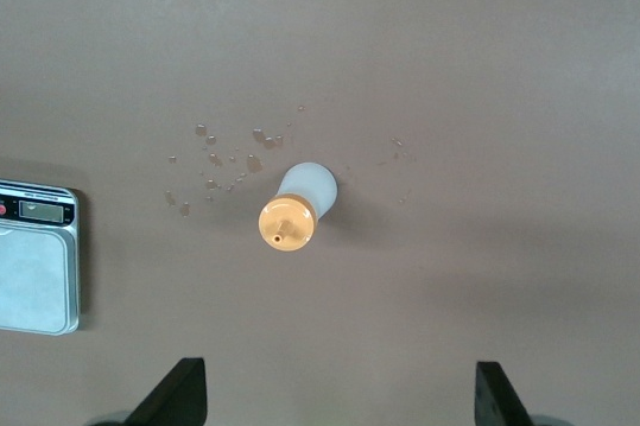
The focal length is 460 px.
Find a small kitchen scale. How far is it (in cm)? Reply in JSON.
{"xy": [35, 218], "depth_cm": 57.9}
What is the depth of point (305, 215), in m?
0.431
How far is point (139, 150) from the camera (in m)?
0.580
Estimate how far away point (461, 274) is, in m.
0.622
